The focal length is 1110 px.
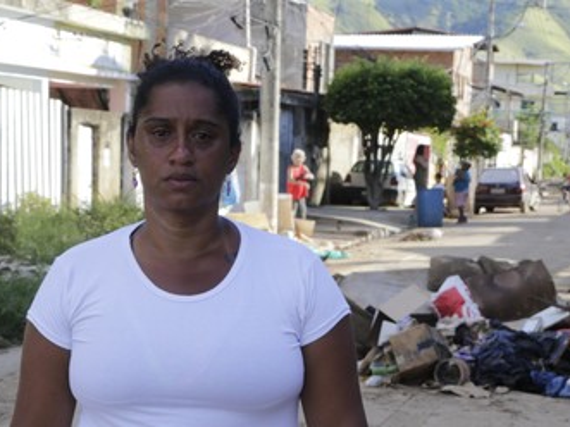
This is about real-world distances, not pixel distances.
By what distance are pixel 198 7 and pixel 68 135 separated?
17.5 m

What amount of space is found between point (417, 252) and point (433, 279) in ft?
20.9

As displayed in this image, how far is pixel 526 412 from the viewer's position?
734 centimetres

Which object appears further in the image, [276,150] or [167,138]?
[276,150]

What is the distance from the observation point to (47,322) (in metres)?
2.24

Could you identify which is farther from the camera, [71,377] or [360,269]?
[360,269]

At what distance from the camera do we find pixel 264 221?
17391 millimetres

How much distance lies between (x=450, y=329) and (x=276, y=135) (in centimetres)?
1107

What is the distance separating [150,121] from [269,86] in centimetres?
1773

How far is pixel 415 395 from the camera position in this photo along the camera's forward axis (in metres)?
7.80

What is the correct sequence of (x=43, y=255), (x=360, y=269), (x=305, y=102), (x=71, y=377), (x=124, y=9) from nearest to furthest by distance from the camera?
(x=71, y=377) → (x=43, y=255) → (x=360, y=269) → (x=124, y=9) → (x=305, y=102)

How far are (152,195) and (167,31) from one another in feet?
86.8

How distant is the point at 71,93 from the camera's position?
27.0m

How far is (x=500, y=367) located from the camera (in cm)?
808

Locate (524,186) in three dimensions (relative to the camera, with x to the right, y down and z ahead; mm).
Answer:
(7425, -828, 34275)

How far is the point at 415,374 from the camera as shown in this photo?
8.07 meters

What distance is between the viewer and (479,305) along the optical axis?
34.3 feet

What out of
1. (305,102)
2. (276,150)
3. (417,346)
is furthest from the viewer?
(305,102)

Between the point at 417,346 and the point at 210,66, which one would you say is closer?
the point at 210,66

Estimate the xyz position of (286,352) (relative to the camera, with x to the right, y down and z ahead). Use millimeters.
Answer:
(3, 275, 2193)

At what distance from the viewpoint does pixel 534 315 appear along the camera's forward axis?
32.8 ft

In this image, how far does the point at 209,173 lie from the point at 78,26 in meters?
22.5

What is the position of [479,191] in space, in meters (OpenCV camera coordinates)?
(5.97, -0.66, 33.90)
